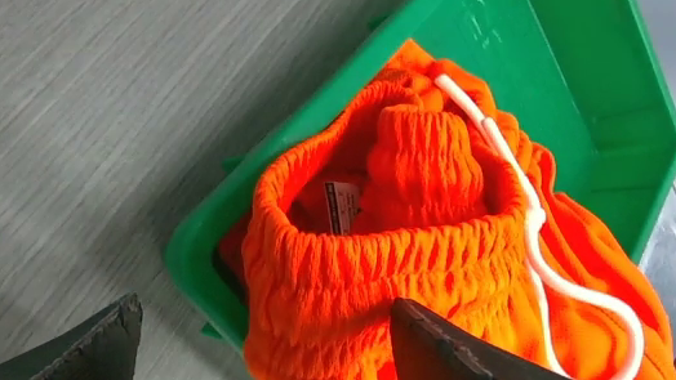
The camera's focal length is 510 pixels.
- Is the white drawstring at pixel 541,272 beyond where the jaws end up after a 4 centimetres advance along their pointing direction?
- Yes.
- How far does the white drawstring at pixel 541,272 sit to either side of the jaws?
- 11.9 centimetres to the right.
